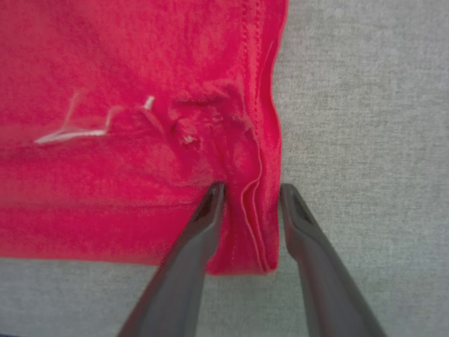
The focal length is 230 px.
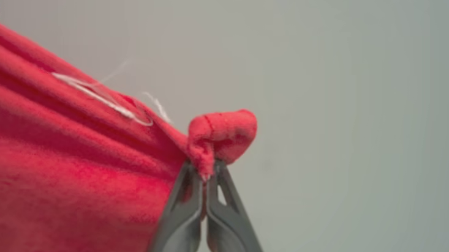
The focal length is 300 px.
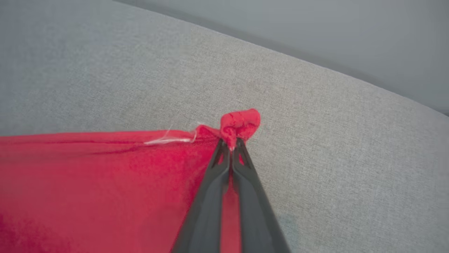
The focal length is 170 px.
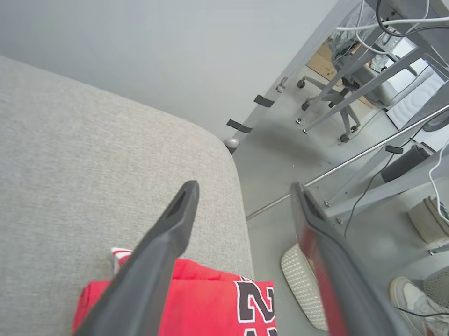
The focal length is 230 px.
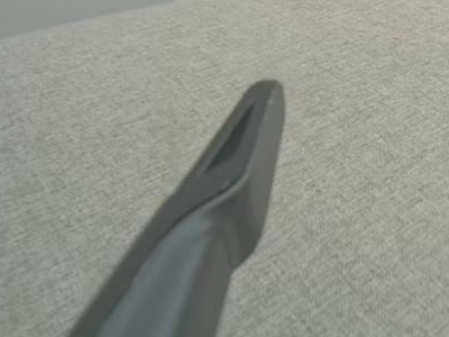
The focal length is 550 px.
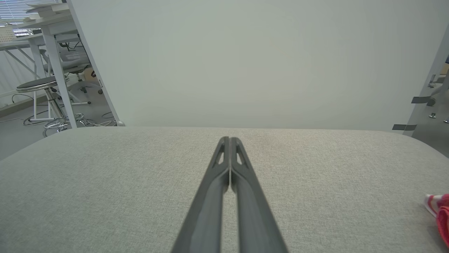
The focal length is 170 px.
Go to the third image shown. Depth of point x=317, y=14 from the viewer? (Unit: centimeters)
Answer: 32.9
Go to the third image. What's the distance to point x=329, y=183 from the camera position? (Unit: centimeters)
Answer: 20.3
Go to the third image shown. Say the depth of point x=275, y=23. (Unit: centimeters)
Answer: 35.1
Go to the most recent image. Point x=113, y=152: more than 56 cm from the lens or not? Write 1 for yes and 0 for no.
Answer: 0
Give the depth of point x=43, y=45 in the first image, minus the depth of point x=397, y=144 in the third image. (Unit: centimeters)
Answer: -12.2
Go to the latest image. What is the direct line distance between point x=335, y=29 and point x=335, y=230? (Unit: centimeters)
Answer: 49.5
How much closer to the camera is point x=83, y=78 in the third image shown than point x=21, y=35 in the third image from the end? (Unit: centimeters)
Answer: 19.1
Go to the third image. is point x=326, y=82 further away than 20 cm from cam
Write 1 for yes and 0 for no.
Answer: 1
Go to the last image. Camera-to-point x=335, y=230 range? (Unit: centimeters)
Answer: 20.1
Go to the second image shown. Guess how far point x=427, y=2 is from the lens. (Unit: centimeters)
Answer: 23.4
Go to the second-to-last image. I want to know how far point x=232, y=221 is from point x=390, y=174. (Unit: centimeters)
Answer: 12.0
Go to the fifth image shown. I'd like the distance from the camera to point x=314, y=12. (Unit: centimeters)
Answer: 29.6
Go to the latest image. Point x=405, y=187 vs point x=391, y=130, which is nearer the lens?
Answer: point x=405, y=187
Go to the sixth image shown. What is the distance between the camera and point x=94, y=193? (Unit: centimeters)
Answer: 28.5
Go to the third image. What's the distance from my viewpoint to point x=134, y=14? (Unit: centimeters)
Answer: 28.9
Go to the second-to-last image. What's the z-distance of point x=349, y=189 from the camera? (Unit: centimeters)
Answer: 18.5
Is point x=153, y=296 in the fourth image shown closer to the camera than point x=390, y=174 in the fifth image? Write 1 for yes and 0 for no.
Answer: 1
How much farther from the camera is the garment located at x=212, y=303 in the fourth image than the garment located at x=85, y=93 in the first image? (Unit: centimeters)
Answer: 12.9
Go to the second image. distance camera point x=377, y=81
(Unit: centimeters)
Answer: 22.5
